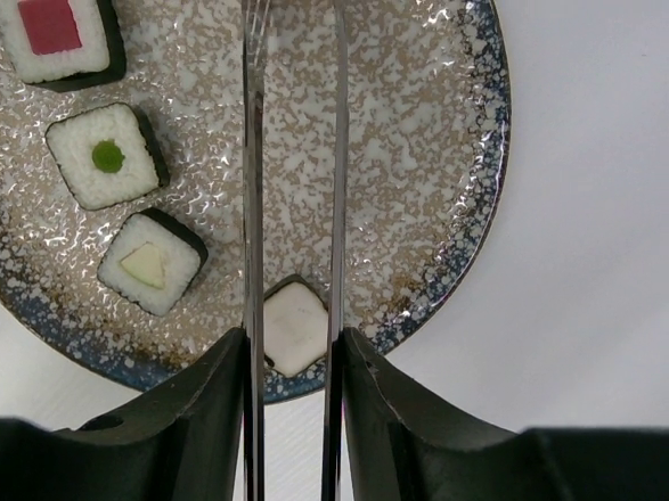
[request] Which thirds line could the red-centred sushi roll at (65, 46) reach without crossing the centre of the frame: right or left?
[reply] left
[request] Of two statements, 'the red-centred sushi roll is left of the centre' and 'the red-centred sushi roll is right of the centre', which is true, the second or the first?
[reply] the first
